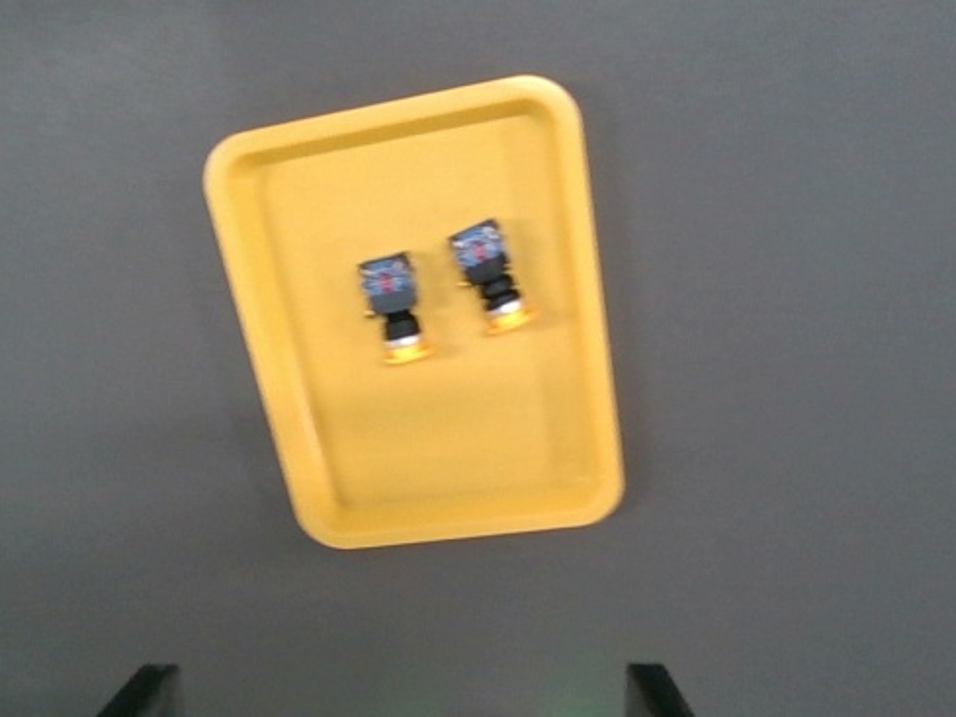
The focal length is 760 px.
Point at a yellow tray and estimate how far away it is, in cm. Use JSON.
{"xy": [452, 442], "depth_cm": 61.7}
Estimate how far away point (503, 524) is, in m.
0.612
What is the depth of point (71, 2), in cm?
53.5
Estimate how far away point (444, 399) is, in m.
0.604
